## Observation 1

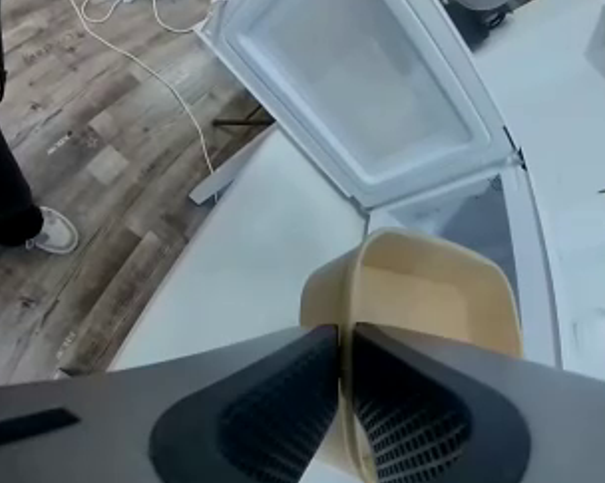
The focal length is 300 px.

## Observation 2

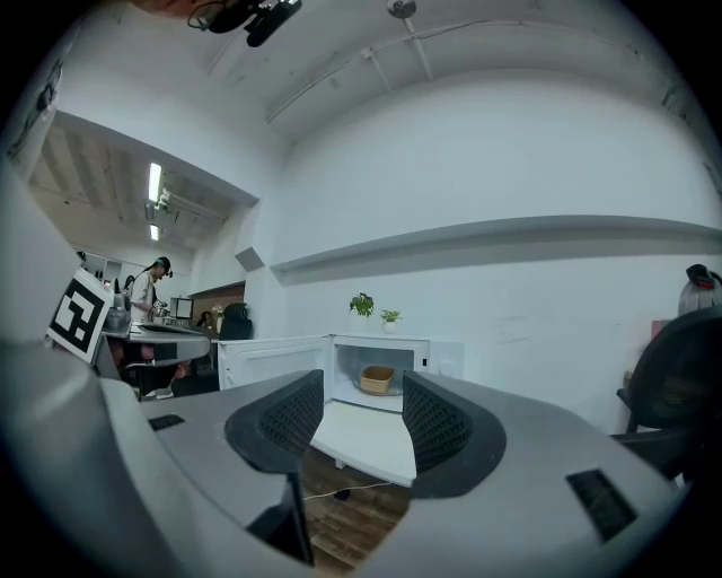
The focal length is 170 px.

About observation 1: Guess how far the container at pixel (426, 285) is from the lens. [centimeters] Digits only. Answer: 16.7
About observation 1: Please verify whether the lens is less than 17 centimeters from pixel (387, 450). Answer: yes
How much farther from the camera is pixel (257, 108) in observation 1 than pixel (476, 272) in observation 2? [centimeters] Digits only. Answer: 33.9
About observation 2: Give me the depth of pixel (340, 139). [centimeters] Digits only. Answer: 123.7
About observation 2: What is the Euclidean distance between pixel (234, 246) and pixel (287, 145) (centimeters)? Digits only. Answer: 156.6
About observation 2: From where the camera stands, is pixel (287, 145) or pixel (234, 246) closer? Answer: pixel (287, 145)
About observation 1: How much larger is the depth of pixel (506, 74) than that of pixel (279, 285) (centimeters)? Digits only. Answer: 55.2
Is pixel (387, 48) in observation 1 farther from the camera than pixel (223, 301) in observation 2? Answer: no
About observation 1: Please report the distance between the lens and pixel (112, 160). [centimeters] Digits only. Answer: 85.8
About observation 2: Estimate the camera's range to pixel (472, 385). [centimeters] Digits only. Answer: 7.4
